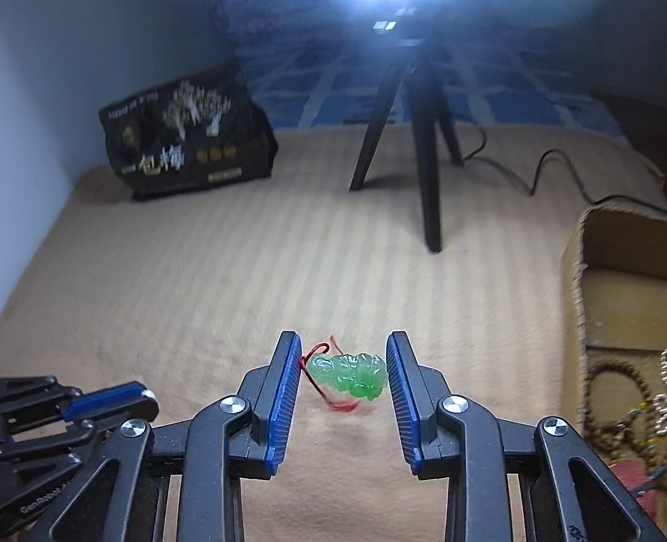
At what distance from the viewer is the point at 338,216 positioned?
1.118 feet

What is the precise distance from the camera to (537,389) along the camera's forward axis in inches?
7.59

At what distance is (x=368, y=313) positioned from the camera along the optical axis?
0.865 ft

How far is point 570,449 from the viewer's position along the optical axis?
0.181ft

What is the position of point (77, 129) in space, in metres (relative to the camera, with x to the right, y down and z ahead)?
(-0.540, -0.286, 0.509)

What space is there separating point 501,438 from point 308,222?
11.78 inches

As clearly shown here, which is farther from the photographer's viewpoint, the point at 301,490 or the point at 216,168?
the point at 216,168

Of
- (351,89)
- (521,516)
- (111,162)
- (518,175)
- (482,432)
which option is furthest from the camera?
(351,89)

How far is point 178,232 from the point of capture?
0.38 meters

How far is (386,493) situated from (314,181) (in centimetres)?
32.6

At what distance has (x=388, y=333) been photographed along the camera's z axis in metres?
0.25

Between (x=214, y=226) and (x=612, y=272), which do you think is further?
(x=214, y=226)

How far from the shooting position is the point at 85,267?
38.0cm

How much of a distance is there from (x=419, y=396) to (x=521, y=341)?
0.18 metres

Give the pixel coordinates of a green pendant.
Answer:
(349, 374)

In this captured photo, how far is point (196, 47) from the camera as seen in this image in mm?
798

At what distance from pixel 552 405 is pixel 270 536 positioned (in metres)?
0.21

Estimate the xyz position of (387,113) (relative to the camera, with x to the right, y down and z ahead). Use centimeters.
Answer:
(4.8, -14.2, 28.0)
